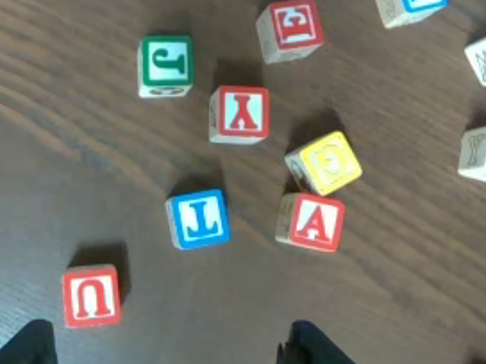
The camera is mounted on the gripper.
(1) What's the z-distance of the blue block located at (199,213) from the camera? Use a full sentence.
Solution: From the lens, the blue block located at (199,213) is about 33.3 centimeters away.
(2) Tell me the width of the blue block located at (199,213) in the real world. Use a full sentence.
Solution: In reality, the blue block located at (199,213) is 3.2 centimeters wide.
